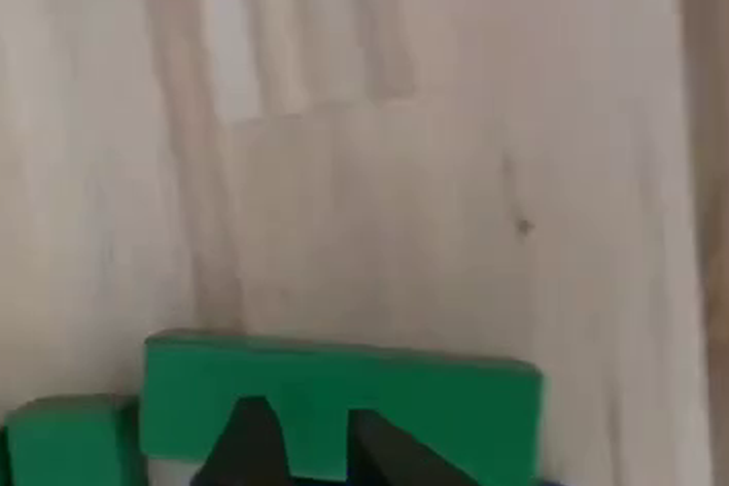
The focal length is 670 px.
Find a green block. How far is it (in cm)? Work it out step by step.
Location: (445, 412)
Edge pixels: (335, 481), (349, 346)
Size in the image = √((349 - 335)² + (481 - 346)²) = 136 px
True size ≈ 2.6 cm
Distance from the camera = focal length × true size / size in the image = 670 × 2.6 / 136 = 12.8 cm
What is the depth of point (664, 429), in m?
0.13
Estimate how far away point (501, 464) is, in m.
0.12
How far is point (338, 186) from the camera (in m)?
0.13
